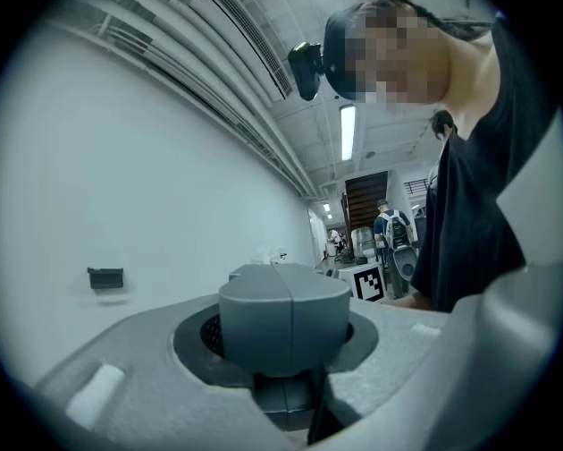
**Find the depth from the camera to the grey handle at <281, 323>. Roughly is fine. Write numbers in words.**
Six centimetres.

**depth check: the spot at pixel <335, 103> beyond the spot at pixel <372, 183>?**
No.

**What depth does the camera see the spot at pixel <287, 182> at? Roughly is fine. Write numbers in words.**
Three hundred two centimetres.

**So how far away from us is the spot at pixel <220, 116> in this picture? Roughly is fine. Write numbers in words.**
One hundred fifteen centimetres.

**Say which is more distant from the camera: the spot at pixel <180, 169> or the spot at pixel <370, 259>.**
The spot at pixel <370, 259>.

